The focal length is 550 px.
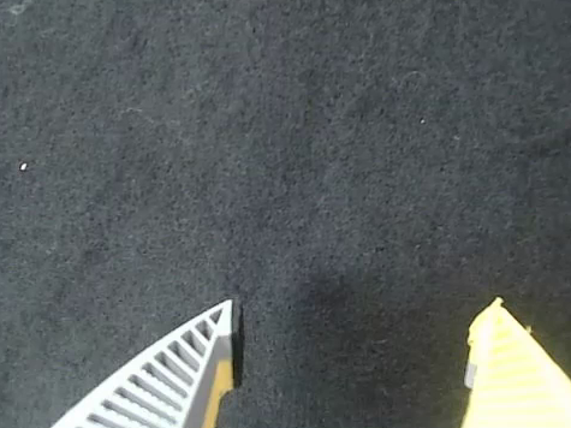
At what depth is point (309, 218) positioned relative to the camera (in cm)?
14.8

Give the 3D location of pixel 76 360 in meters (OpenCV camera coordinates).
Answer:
(-0.061, 0.042, 0.156)

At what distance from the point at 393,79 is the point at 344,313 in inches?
2.48

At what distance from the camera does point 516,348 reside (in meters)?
0.104

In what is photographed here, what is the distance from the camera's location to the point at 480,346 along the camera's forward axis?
0.353 ft

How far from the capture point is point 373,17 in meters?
0.151

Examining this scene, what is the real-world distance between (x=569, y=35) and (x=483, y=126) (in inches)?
1.19

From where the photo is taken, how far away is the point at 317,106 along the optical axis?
0.151m

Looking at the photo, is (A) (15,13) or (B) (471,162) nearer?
(B) (471,162)

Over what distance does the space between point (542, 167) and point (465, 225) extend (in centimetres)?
2.3

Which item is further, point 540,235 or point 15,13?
point 15,13

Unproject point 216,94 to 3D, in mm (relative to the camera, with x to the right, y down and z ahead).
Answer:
(-20, -34, 157)

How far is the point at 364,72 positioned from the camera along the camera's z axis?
150 millimetres

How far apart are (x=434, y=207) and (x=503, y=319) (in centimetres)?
3.7

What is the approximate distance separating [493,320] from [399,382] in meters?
0.034

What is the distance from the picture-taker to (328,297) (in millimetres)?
144

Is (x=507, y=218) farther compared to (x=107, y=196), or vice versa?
(x=107, y=196)

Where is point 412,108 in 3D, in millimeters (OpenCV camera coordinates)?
(33, -28, 146)

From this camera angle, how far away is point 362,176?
0.479 ft

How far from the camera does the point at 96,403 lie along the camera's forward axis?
0.092m

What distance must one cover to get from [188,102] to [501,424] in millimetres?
116
